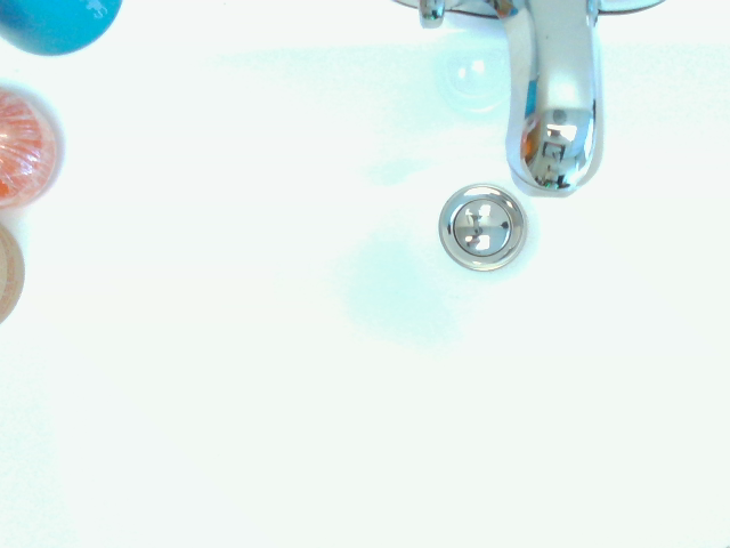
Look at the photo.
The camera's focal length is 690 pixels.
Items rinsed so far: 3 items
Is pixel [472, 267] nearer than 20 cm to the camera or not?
Nope

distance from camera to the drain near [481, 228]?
49.3 cm

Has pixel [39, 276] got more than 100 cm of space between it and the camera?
Nope

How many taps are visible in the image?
There is one tap visible.

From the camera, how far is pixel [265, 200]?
51.1 cm

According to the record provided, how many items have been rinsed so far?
3 items.

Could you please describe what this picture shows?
The picture shows a brightly lit white sink seen from above, with a shiny metal tap and drain, and several partly visible rounded objects along the left side.

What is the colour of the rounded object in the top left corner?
Blue.

